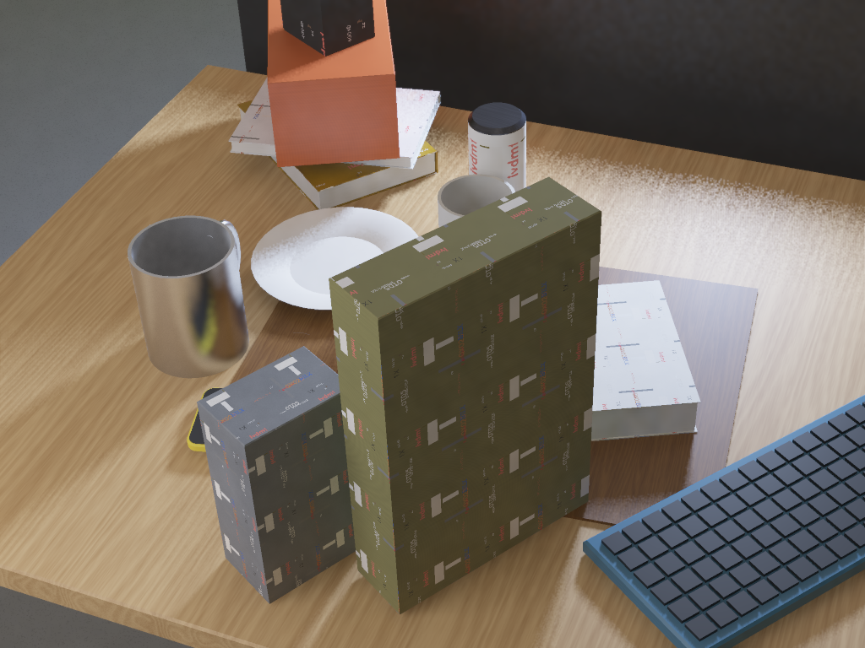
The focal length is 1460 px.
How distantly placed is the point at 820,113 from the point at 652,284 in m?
0.394

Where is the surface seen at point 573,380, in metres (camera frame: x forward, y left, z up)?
(1.035, -0.100, -0.040)

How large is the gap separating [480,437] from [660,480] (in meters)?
0.211

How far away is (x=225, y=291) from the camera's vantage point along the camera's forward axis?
1.228 m

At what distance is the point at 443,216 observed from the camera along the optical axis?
4.252ft

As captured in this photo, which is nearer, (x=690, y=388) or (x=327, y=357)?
(x=690, y=388)

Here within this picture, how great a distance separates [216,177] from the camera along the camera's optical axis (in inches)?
59.42

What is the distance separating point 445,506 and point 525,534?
10.7 centimetres

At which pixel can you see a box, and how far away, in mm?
[280, 472], 1001 mm

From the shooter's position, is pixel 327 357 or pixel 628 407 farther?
pixel 327 357

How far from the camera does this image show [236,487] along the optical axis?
1.012 metres

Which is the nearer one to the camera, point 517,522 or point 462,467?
point 462,467

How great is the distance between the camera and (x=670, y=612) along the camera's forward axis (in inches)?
40.52

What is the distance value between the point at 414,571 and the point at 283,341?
32.9 centimetres

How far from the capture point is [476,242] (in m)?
0.934

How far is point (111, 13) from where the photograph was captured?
360.3 centimetres

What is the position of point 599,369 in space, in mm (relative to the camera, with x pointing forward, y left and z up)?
(1200, -137, -38)

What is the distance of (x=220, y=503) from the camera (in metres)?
1.054
